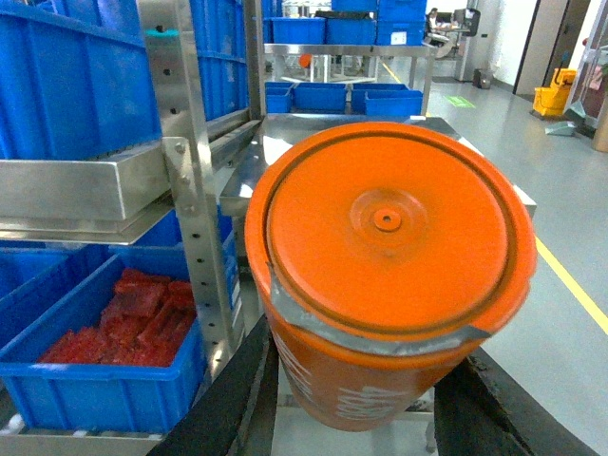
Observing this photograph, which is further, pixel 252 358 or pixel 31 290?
pixel 31 290

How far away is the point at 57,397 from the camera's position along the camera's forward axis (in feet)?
2.216

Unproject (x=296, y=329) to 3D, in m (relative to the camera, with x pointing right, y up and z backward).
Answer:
(-0.002, -0.014, -0.056)

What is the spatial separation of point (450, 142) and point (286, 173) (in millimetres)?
29

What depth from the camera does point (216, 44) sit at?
0.907 metres

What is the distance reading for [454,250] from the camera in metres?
0.062

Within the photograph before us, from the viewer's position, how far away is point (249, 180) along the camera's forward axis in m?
0.719

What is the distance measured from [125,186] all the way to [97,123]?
0.148 metres

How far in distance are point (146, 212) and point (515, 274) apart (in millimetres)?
523

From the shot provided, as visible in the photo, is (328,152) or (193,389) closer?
(328,152)

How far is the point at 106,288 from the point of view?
1.043 metres

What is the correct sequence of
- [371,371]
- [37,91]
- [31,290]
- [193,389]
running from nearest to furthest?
[371,371] < [37,91] < [193,389] < [31,290]

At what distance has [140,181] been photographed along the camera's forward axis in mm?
474

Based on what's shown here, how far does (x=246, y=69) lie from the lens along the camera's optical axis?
1106mm

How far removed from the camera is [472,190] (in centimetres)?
6.4

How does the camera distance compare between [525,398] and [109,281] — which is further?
[109,281]

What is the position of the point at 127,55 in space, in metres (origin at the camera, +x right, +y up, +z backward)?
(-0.291, 0.287, -0.602)

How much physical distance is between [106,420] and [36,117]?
0.548m

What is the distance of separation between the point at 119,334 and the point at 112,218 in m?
0.569

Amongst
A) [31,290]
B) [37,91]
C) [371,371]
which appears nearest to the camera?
[371,371]

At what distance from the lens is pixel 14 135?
404 mm

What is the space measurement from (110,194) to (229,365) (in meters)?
0.416

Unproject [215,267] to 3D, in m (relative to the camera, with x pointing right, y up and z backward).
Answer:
(-0.158, -0.051, -0.627)
